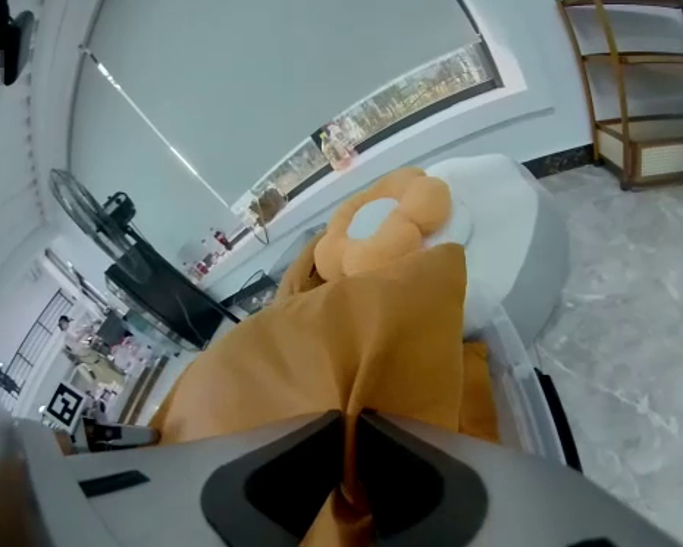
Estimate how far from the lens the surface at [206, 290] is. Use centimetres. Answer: I'd estimate 201.5cm.
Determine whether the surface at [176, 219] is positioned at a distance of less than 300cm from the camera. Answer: yes
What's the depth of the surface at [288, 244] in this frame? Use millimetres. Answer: Looks like 1373mm.
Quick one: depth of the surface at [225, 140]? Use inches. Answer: It's roughly 46.9in from the lens.
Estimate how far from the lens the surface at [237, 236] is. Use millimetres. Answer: It's 1722mm away.
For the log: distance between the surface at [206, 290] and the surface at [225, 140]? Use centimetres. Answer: It's about 141.6cm.
